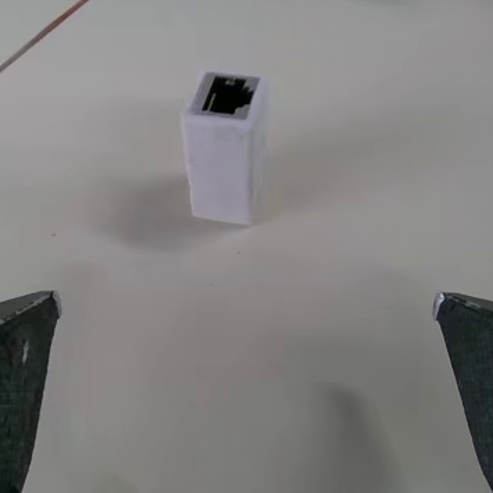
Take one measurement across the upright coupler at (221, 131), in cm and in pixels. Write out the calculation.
True size: about 3.7 cm
Endpoints: (214, 220), (227, 73)
Apparent size = sqrt((227 - 214)^2 + (220 - 73)^2) = 148 px
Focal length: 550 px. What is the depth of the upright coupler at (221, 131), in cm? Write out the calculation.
Depth = focal length * true size / apparent size = 550 * 3.7 / 148 = 13.8 cm
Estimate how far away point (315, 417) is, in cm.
11.4
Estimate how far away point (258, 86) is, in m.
0.13
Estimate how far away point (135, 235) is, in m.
0.15
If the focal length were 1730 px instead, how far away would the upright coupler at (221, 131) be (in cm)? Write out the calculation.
Depth = focal length * true size / apparent size = 1730 * 3.7 / 148 = 43.2 cm
